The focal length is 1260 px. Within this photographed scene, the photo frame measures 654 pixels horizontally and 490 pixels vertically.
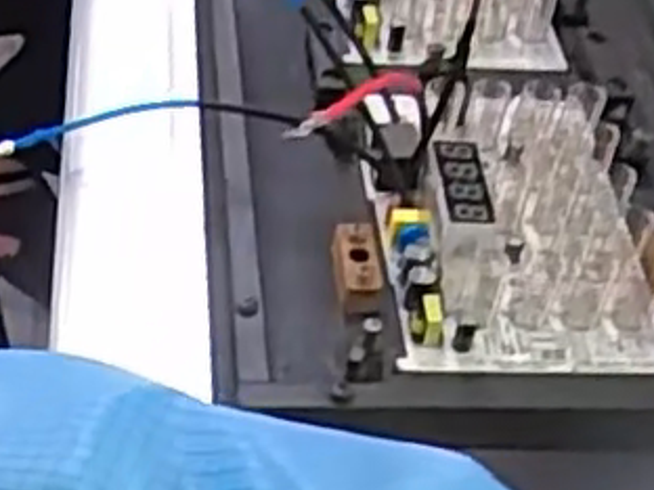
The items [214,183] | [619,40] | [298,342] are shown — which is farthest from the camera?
[619,40]

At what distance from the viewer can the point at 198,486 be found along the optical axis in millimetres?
274

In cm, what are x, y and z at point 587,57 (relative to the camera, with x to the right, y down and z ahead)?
(10.5, -7.5, 51.9)

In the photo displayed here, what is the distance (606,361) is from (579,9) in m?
0.18

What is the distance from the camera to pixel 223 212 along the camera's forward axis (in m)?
0.45

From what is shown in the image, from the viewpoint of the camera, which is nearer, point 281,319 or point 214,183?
point 281,319

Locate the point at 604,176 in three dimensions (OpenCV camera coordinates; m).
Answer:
(0.097, -0.024, 0.451)

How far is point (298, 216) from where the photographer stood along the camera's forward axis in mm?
436

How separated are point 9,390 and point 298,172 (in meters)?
0.18

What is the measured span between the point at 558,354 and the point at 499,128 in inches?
4.37

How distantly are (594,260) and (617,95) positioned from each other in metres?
0.09

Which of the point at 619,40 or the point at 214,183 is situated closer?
the point at 214,183

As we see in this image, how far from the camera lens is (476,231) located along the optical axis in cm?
42.7

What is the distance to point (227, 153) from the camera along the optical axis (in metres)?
0.44

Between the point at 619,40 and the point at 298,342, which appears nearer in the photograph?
the point at 298,342

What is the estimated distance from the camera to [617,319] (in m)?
0.42

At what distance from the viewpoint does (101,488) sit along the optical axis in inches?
10.10

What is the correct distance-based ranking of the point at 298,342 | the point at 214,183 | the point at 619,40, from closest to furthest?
the point at 298,342 < the point at 214,183 < the point at 619,40

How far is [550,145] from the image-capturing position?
0.47m

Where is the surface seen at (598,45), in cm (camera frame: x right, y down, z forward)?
(10.9, -8.0, 51.9)

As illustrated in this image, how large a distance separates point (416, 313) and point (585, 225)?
0.242 feet

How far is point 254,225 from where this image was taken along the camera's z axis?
1.431 feet

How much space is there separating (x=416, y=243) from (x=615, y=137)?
3.74 inches
